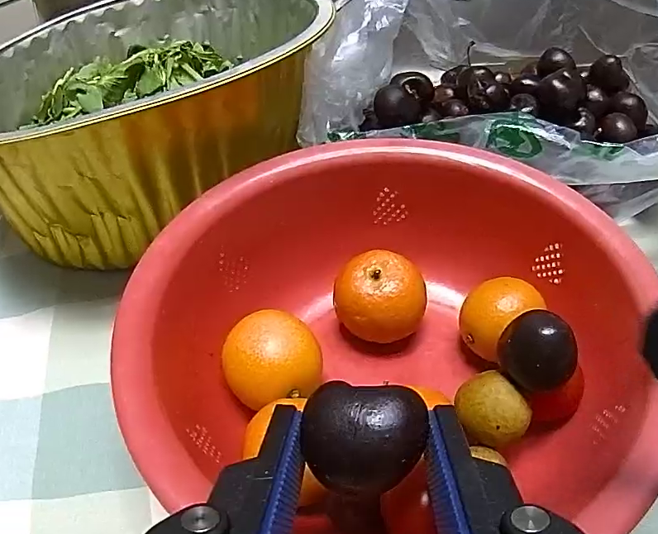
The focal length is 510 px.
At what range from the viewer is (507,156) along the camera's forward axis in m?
0.235

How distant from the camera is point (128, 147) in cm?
19.9

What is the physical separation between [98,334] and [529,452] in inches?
7.91

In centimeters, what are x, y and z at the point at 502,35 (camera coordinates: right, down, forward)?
(11.8, -16.4, 31.7)

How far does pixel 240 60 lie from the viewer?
35.8 centimetres

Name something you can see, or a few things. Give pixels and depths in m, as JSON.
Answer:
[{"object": "dark plum", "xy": [364, 435], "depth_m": 0.108}, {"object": "red bowl", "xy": [627, 293], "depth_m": 0.168}]

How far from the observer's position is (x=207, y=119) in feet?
0.689

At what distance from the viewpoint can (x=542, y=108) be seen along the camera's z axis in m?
0.298

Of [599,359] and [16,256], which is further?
[16,256]

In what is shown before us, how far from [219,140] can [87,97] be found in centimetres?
13.7

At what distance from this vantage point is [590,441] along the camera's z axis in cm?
15.1

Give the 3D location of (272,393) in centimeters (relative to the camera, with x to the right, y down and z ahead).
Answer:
(-2.0, 4.4, 17.5)

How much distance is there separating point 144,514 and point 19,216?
0.552 ft

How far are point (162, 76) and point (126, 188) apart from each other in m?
0.124

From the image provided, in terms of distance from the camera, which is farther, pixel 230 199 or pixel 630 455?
pixel 230 199

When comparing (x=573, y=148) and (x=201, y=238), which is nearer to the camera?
(x=201, y=238)

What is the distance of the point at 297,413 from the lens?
0.119m

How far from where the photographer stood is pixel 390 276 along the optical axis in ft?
0.675
